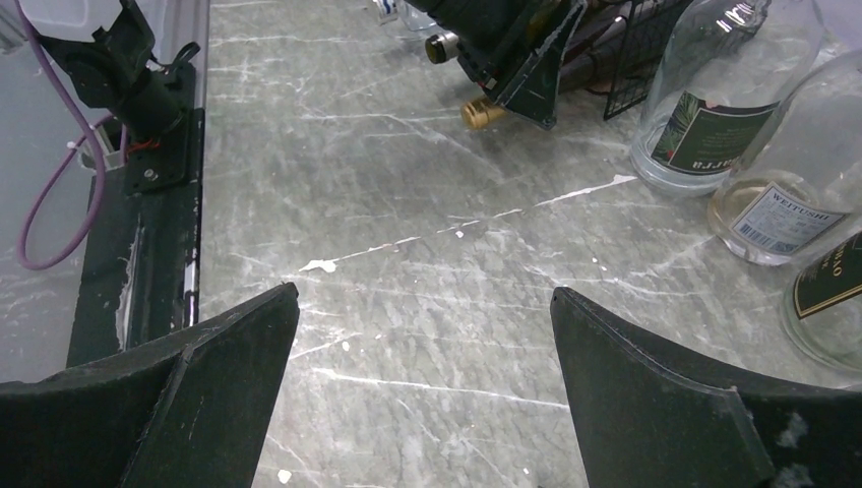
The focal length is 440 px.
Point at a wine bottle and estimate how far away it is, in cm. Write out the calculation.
Pixel: (743, 46)
Opposite edges: (668, 43), (766, 119)
Apparent size = √((766 - 668)² + (119 - 43)²) = 124 px
Real size ≈ 8.9 cm
Depth = focal length · real size / apparent size = 440 · 8.9 / 124 = 31.6 cm
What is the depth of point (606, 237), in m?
0.39
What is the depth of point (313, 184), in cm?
46.3
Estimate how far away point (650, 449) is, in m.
0.08
